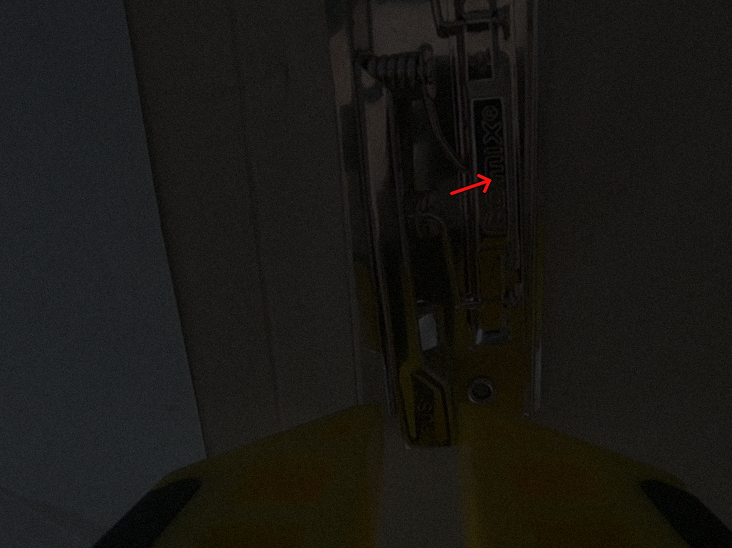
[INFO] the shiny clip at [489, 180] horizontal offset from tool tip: Right 1 centimetre.
